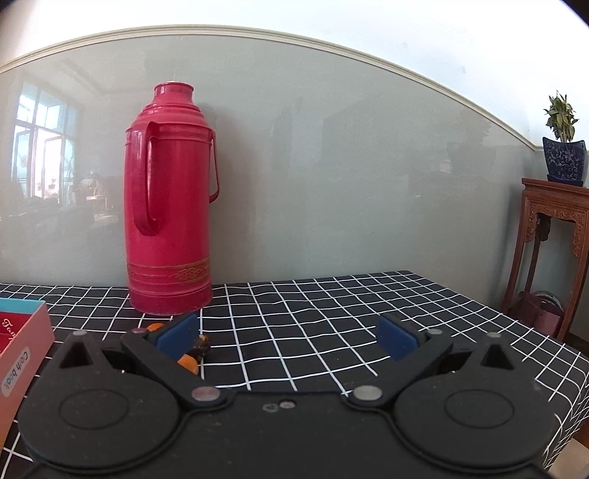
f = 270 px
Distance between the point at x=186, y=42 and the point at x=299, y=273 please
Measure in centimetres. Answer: Around 55.4 cm, point to point.
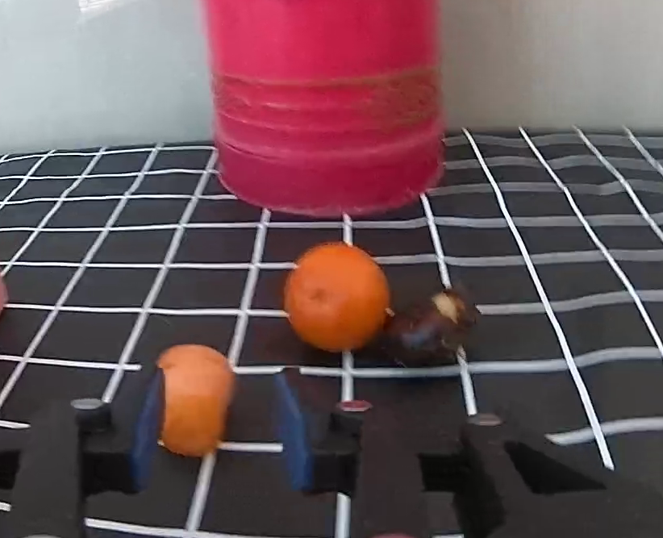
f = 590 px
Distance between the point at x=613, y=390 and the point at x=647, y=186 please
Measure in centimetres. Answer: Around 19.7 cm, point to point.
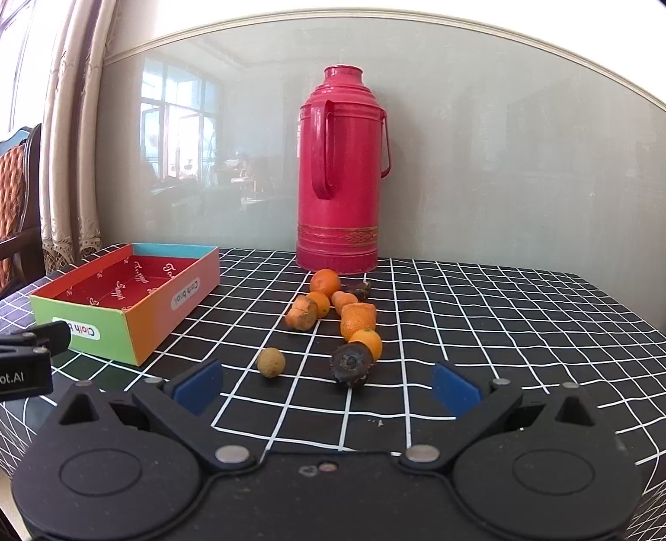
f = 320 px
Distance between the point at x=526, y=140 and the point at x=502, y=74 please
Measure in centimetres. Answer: Around 15.2 cm, point to point.
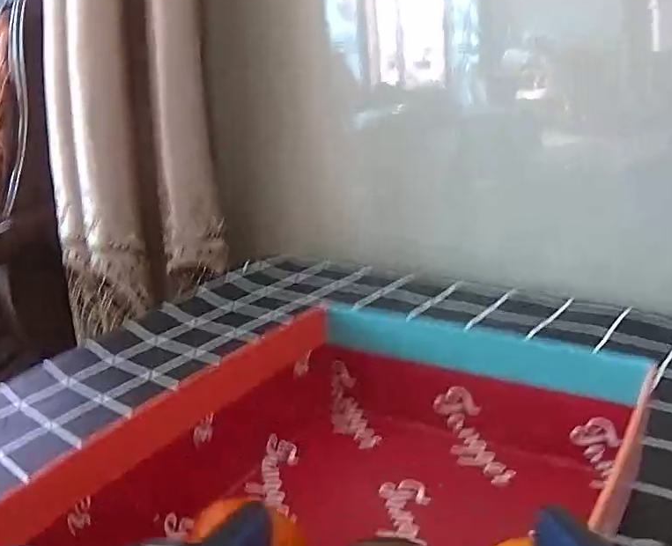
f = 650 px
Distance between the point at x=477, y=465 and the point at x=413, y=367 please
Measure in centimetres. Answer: Around 5.6 cm, point to point.
